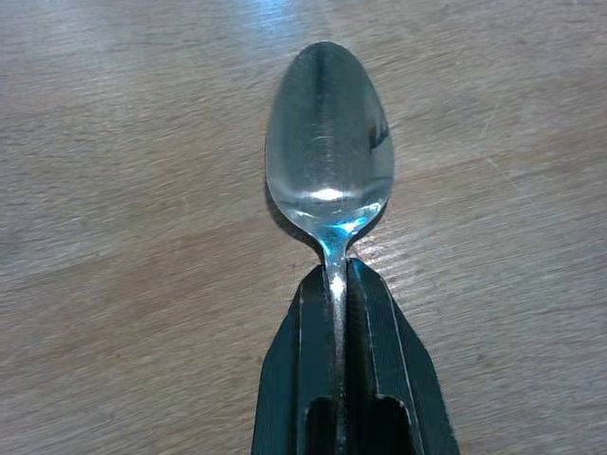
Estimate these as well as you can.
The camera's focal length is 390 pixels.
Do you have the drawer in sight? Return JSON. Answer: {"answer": false}
Can you tell how far the spoon is from the camera? In millimeters, please. A rough figure will do. Return JSON. Answer: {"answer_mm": 106}
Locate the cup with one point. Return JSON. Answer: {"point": null}
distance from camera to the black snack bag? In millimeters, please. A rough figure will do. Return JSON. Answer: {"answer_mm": null}
Tell me the distance from the viewpoint to the surface at (526, 301). In millimeters, please. A rough figure will do. Return JSON. Answer: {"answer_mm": 100}
